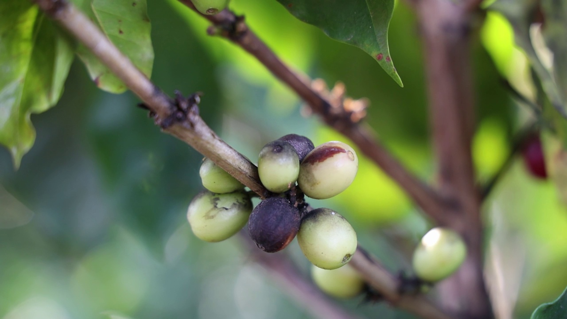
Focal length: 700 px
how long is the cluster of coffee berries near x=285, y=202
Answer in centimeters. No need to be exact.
Best guess, 4 centimetres.
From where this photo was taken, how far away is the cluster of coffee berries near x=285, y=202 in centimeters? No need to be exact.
It's about 15 centimetres away.
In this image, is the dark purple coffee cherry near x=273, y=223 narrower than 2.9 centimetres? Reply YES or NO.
YES
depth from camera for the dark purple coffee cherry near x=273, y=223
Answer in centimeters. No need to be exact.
Maybe 15 centimetres.
